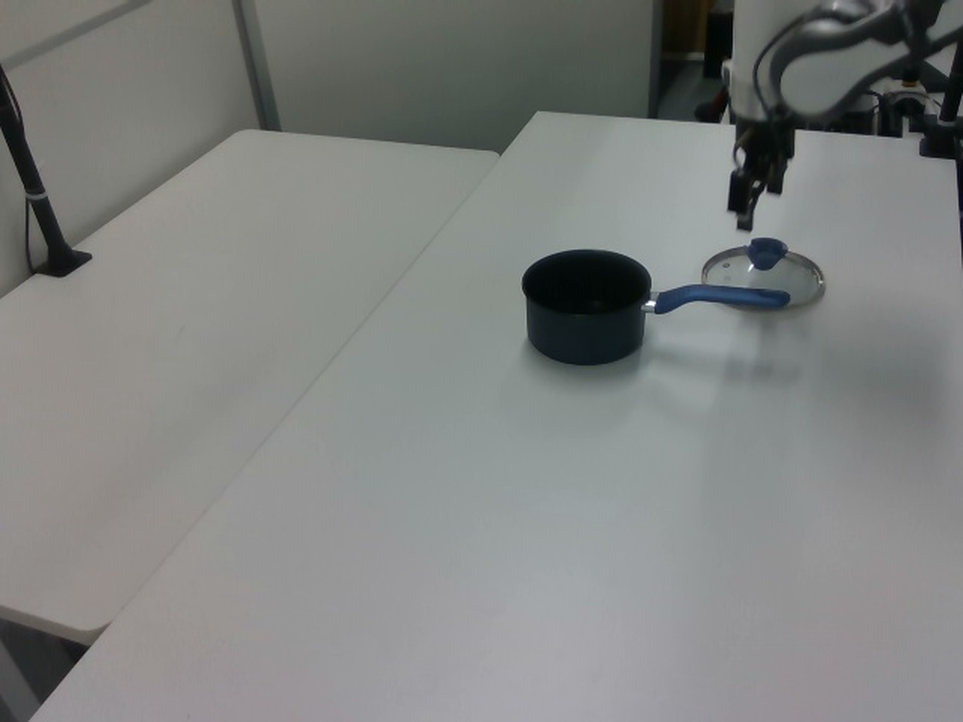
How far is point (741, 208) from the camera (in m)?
1.219
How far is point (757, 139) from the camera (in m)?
1.174
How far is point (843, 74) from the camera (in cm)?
96.8
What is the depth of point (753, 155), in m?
1.193
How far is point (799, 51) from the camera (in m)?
0.983
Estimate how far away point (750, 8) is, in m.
1.059
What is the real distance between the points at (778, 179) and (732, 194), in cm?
12.5
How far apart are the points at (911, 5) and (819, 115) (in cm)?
14.2
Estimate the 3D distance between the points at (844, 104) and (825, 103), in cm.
2.2
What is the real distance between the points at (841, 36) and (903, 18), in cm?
6.2
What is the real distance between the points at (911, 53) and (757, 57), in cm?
20.1
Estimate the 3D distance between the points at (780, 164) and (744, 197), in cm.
9.5
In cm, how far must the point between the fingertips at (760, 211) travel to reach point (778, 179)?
5.1
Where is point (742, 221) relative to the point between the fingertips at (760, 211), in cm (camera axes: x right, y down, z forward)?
-3.7, 2.1, -4.2
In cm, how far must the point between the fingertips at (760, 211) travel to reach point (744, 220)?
6.1
